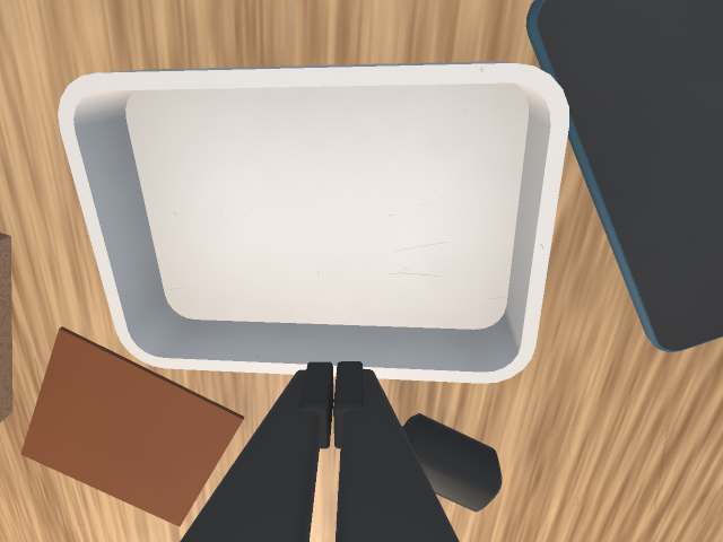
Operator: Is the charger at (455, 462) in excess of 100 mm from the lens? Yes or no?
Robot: Yes
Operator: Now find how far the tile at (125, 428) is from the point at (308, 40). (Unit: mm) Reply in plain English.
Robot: A string stretched from the point at (308, 40) to the tile at (125, 428) would measure 210 mm.
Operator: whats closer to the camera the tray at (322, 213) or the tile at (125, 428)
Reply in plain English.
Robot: When the tray at (322, 213) and the tile at (125, 428) are compared by distance to the camera, the closer is the tray.
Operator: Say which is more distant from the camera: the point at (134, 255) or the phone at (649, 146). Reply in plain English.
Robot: From the camera's viewpoint, the farther of the point at (134, 255) and the phone at (649, 146) is the point at (134, 255).
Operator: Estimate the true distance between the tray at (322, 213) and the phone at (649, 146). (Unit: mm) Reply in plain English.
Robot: The phone at (649, 146) lies at a distance from the tray at (322, 213) of about 116 mm.
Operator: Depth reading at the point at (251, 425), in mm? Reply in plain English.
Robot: The z-distance from the camera to the point at (251, 425) is 240 mm.
